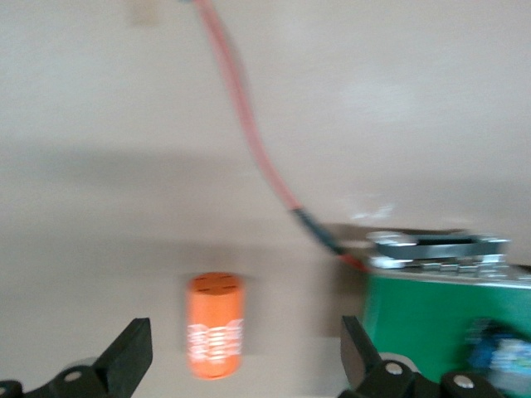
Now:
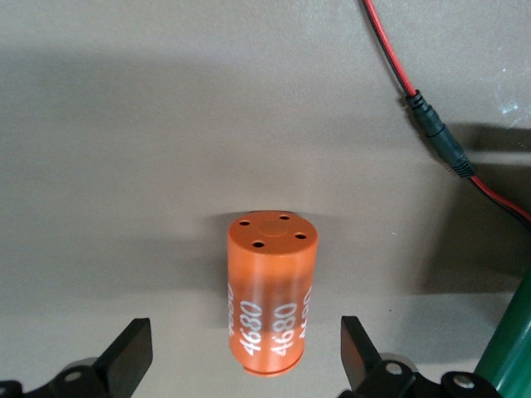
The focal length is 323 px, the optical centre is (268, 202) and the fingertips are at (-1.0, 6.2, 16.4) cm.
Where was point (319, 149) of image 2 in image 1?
[247, 236]
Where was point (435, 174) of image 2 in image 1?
[320, 254]
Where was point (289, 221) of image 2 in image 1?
[229, 278]
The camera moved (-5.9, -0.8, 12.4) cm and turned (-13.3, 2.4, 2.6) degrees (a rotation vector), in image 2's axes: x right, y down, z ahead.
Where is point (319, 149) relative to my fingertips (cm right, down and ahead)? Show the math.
Same point in image 1: (247, 236)
Lens distortion: small
Corrected for the turn = (247, 236) rotated by (13.3, -2.4, -2.6) degrees = (233, 162)
Disparity in x = 233 - 319 = -86 px
Pixels from centre = 233 - 268 = -35 px
Depth = (focal length * move right - pixels from centre * move ahead) / disparity = (323 * (-5.9) - (-35) * 12.4) / (-86) = (-1905.7 - (-434)) / (-86) = -1471.7 / (-86) = 17.1 cm
Right of the camera = (x - centre x) * depth / focal length = (319 - 268) * 17.1 / 323 = 2.7 cm
Down from the camera = (y - centre y) * depth / focal length = (149 - 202) * 17.1 / 323 = -2.8 cm
Offset = (right, down, depth) - fingertips = (2.7, -2.8, 17.1) - (-1.0, 6.2, 16.4) = (3.7, -9.0, 0.7) cm
Is that point where the fingertips would close? no
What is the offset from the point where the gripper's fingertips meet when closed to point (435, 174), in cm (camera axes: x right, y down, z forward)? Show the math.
Same point in image 1: (320, 254)
Lens distortion: small
Corrected for the turn = (320, 254) rotated by (13.3, -2.4, -2.6) degrees = (306, 176)
Disparity in x = 306 - 435 = -129 px
Pixels from centre = 306 - 268 = 38 px
Depth = (focal length * move right - pixels from centre * move ahead) / disparity = (323 * (-5.9) - 38 * 12.4) / (-129) = (-1905.7 - 471.2) / (-129) = -2376.9 / (-129) = 18.4 cm
Right of the camera = (x - centre x) * depth / focal length = (435 - 268) * 18.4 / 323 = 9.5 cm
Down from the camera = (y - centre y) * depth / focal length = (174 - 202) * 18.4 / 323 = -1.6 cm
Offset = (right, down, depth) - fingertips = (9.5, -1.6, 18.4) - (-1.0, 6.2, 16.4) = (10.5, -7.8, 2.0) cm
Is that point where the fingertips would close? no
